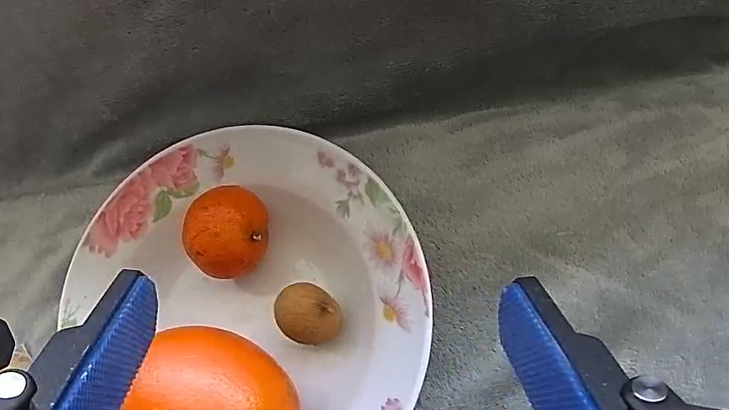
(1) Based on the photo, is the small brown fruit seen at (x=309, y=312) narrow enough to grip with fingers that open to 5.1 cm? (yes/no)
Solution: yes
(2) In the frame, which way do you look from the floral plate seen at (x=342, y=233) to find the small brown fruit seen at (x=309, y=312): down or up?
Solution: down
